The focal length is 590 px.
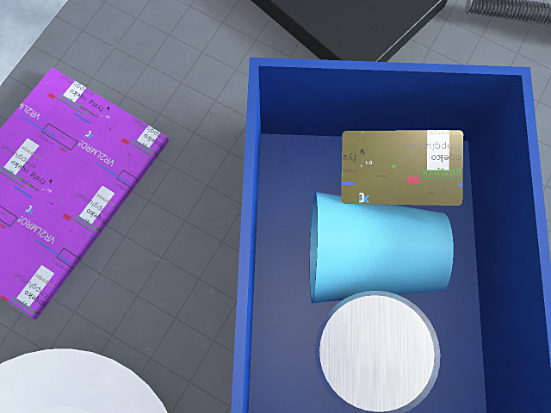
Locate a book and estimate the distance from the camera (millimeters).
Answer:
(63, 183), 506 millimeters

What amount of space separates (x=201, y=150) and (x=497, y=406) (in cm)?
31.8

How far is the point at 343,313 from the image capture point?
413mm

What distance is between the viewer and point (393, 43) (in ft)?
1.74

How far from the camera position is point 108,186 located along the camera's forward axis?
506 millimetres

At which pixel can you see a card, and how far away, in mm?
(402, 167), 427 mm

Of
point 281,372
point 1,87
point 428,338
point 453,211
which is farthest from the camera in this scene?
point 1,87

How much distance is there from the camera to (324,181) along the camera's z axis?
0.52 meters

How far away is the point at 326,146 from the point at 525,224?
0.19 m

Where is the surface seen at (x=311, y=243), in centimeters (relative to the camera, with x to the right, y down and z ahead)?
(3.0, 3.1, 49.5)

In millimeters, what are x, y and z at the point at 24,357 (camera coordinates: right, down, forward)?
(-194, 117, 456)

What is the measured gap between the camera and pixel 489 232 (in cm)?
47.0

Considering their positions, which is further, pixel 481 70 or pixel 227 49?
pixel 227 49

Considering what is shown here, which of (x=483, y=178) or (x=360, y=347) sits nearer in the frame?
(x=360, y=347)

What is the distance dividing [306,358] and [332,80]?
0.718 feet

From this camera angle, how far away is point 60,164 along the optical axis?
0.51 metres

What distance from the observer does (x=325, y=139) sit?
529 millimetres

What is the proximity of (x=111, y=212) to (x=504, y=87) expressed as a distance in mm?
328

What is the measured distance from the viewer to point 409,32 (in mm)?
540
